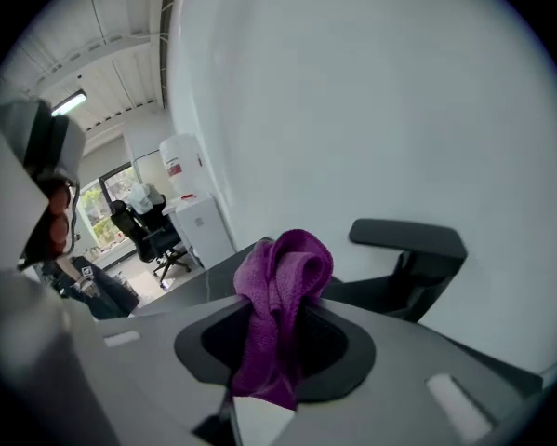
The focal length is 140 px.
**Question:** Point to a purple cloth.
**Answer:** (280, 298)

